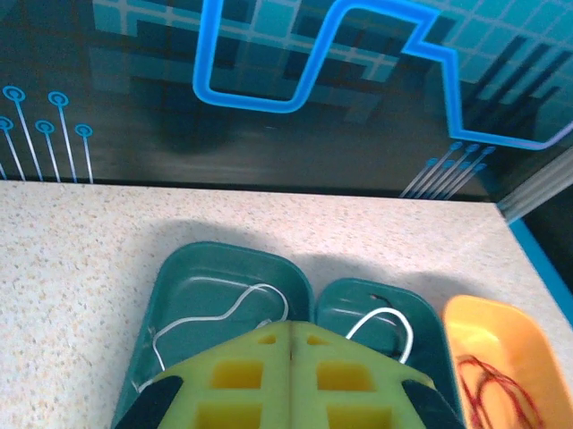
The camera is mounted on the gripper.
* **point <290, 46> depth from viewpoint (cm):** 35.6
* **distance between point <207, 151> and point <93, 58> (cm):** 16.2
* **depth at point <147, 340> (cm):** 31.5
